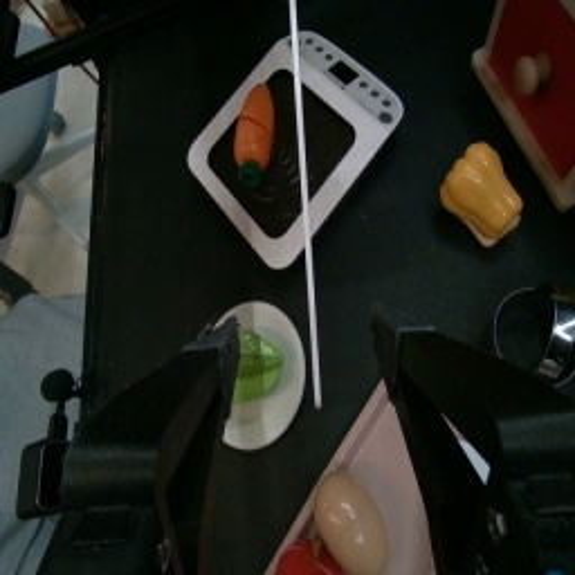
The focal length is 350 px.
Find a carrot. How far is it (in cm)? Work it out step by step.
Position in the image: (254, 129)
Edge pixels: (236, 134), (272, 134)
Span in pixels = 272 − 236 = 36 px
True span ≈ 3.1 cm
Distance from the camera = focal length × true span / span in pixels = 350 × 3.1 / 36 = 30.1 cm
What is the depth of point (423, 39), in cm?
35.9
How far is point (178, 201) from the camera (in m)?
0.365
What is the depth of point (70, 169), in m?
1.228
